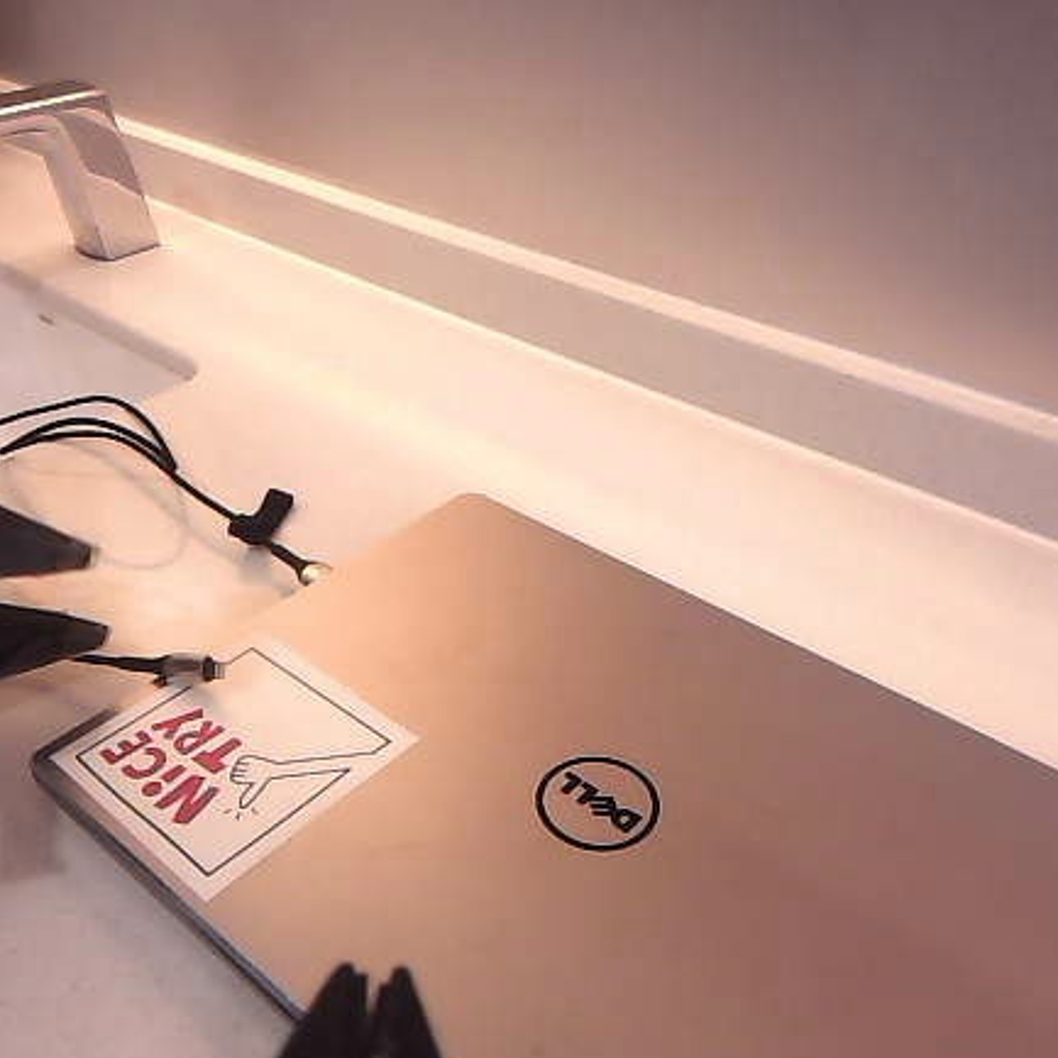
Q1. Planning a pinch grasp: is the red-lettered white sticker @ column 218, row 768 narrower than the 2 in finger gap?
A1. No.

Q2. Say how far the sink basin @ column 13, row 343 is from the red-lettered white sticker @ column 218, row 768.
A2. About 17.2 in.

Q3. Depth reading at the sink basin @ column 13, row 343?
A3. About 27.6 in.

